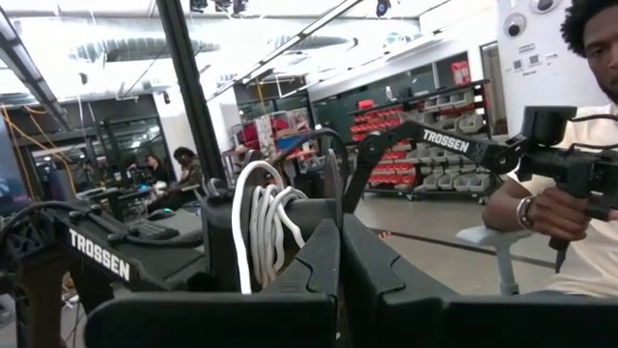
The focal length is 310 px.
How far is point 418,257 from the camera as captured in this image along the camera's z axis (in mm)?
2403

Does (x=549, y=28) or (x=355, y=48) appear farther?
(x=355, y=48)

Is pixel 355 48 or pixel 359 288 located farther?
pixel 355 48

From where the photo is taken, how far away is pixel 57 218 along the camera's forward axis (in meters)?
0.327

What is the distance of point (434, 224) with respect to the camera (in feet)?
9.614

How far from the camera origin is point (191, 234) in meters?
1.005

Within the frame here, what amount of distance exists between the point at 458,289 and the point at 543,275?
47.6cm

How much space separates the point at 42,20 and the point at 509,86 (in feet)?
14.972

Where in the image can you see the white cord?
(266, 224)

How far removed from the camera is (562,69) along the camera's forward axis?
7.063ft

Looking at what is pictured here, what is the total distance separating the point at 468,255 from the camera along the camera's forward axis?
224.1 cm

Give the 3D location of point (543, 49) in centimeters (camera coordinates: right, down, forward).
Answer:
(166.0, -91.2, 221.7)

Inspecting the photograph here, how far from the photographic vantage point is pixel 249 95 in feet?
18.090

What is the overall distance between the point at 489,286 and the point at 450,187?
63.89 inches

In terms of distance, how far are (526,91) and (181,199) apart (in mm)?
3390

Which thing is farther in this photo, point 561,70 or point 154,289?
point 561,70

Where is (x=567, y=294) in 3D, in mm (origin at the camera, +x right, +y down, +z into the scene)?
(577, 264, 698)

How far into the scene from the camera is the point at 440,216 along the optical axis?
310.7 cm

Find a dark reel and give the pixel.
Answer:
(333, 184)
